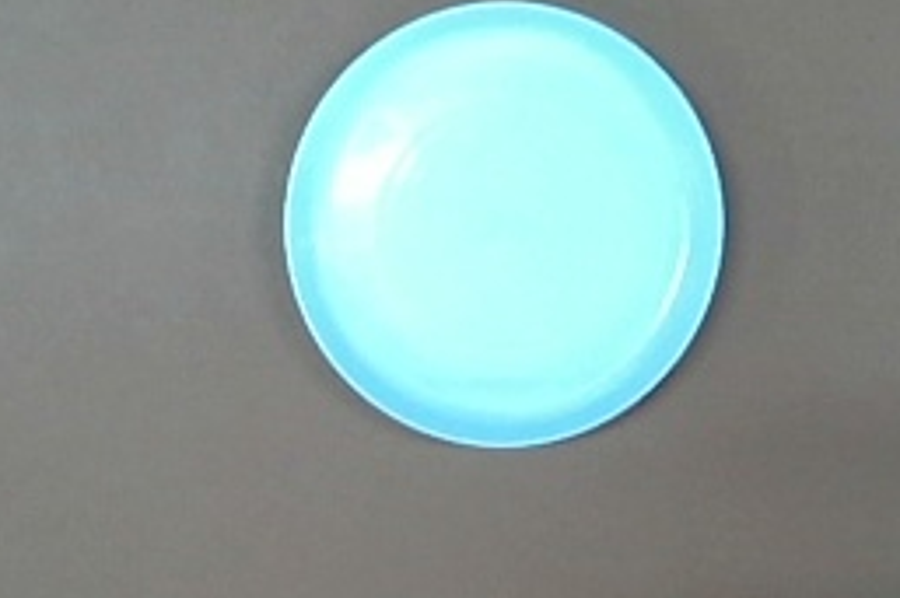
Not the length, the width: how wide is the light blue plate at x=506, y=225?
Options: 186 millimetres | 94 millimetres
186 millimetres
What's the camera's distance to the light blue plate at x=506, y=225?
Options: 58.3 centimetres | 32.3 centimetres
58.3 centimetres
